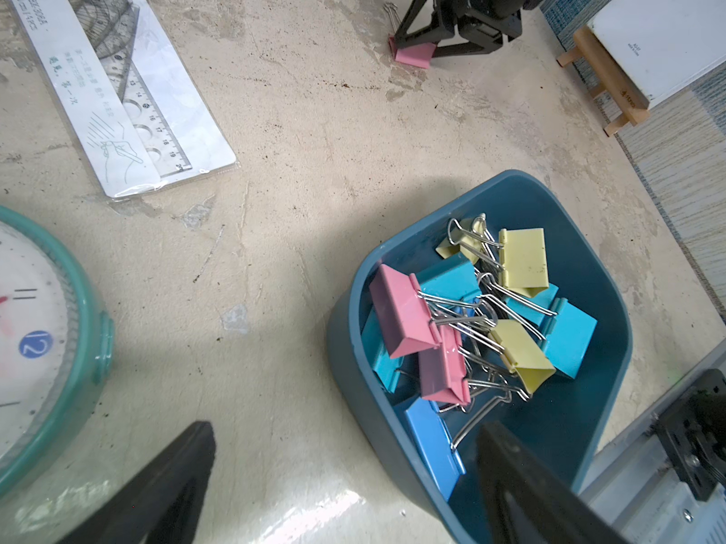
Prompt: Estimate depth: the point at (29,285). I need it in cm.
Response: 11.9 centimeters

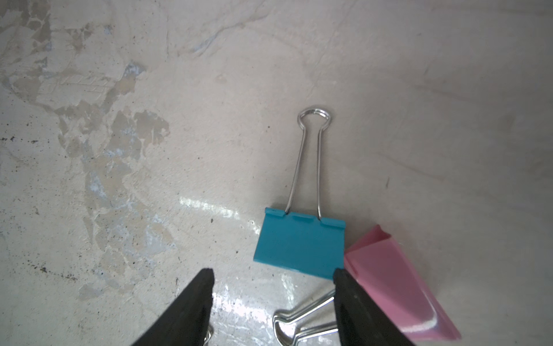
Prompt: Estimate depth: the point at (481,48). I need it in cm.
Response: 10.9 centimeters

